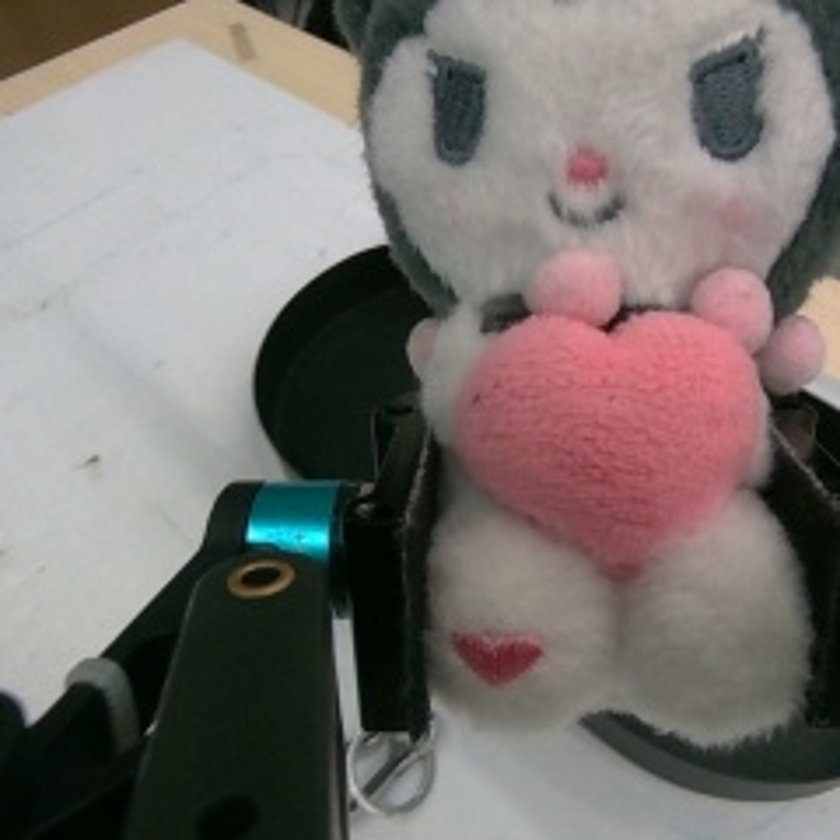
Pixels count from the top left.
Prompt: To pick up the pink heart seen at (607, 418), how wide is it across? Measure in inches. Tell me briefly.
Response: Approximately 1.1 inches.

Prompt: Which has more distance from the camera: the plush keychain seen at (617, 141) or the metal clip seen at (386, 806)? Answer in a sentence.
Response: The metal clip sits farther back.

Prompt: depth of the pink heart seen at (607, 418)
Measure in inches. Tell me briefly.
Response: Close to 2.8 inches.

